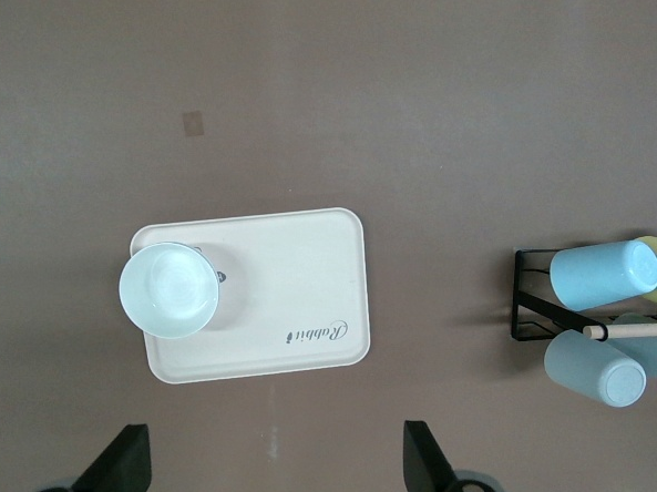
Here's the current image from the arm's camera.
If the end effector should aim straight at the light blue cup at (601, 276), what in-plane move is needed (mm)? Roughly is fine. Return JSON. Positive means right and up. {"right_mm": 328, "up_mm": 28}
